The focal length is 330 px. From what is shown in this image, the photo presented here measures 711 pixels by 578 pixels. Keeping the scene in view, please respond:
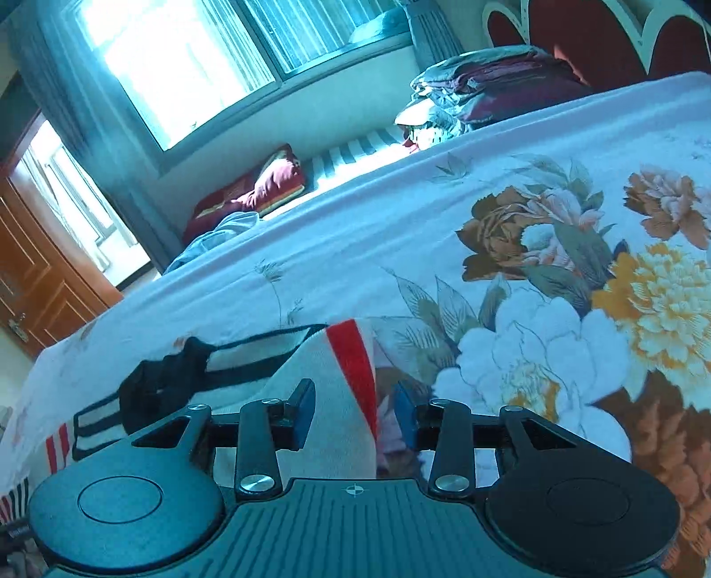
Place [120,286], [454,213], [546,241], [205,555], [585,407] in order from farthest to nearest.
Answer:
[120,286], [454,213], [546,241], [585,407], [205,555]

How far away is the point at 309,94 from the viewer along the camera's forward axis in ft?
4.79

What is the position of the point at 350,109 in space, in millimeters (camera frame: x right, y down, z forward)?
(-27, -1044, 1527)

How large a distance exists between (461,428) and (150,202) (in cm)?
212.6

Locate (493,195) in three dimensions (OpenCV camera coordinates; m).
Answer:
(0.131, -0.106, 0.284)

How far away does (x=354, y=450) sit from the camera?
0.15 m

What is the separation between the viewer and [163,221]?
1.73 m

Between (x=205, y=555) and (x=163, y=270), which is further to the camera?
(x=163, y=270)

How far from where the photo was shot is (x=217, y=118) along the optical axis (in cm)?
149.4

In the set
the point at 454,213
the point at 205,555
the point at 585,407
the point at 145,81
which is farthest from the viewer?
the point at 145,81

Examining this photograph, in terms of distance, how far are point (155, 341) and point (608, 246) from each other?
49.4cm

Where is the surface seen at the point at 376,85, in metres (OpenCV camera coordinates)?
(0.108, -1.159, 1.454)

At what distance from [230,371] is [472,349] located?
19.7 centimetres

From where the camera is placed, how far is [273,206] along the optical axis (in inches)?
50.08

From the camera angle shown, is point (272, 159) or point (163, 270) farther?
point (163, 270)

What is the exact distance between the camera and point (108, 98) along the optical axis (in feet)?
4.02

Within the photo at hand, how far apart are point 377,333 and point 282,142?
1.69 metres

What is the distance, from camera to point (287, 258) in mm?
356

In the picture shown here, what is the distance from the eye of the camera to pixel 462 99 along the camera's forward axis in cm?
73.7

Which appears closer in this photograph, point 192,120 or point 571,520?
point 571,520

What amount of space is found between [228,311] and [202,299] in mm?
72

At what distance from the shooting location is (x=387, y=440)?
178 mm

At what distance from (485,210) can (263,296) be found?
0.23m
